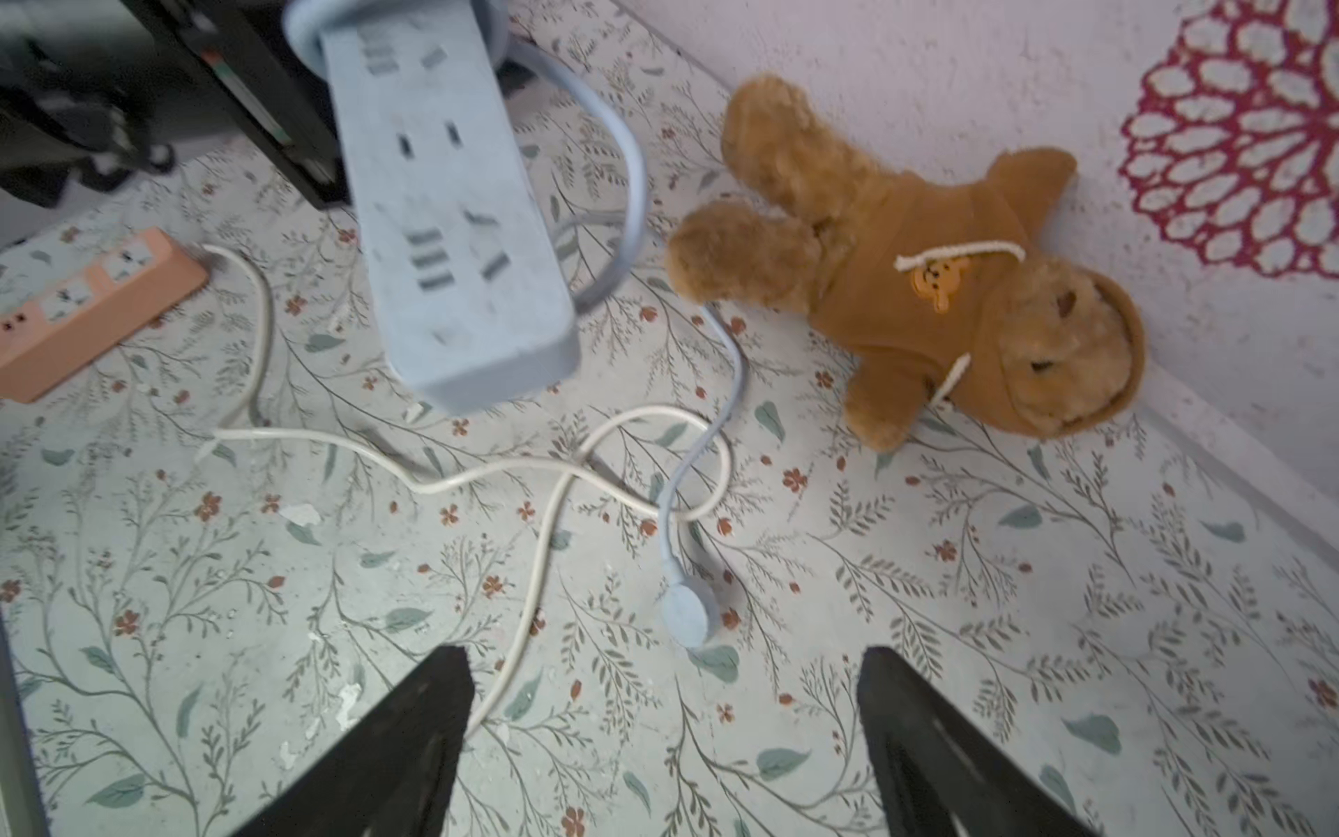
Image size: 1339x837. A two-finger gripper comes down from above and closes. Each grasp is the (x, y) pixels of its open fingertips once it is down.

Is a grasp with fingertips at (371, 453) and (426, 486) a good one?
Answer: No

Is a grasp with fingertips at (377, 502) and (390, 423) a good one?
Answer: Yes

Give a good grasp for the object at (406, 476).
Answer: [[372, 478], [398, 444]]

